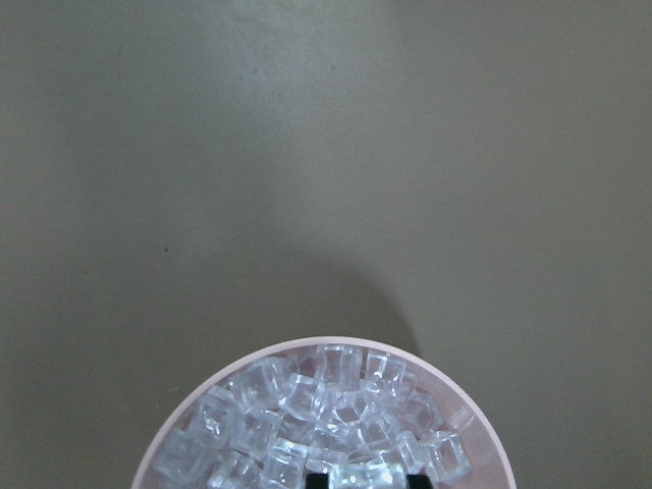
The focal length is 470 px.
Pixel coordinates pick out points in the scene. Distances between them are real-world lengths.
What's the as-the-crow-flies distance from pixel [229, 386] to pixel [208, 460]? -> approximately 4.7 cm
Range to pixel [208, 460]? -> approximately 25.4 cm
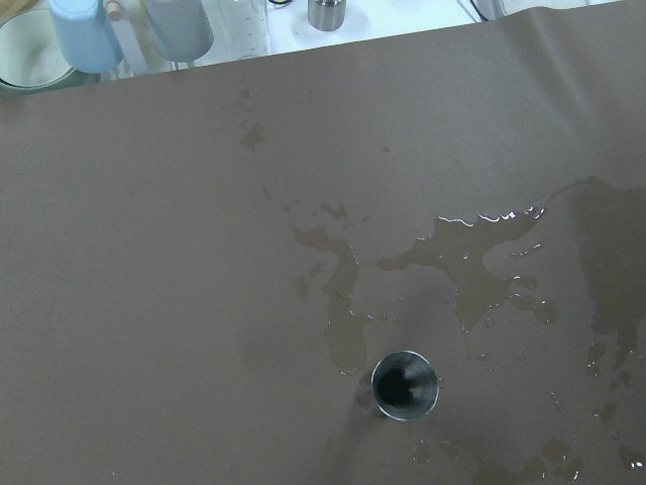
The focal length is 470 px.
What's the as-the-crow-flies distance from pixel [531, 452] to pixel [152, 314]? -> approximately 37.4 cm
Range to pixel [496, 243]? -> approximately 49.6 cm
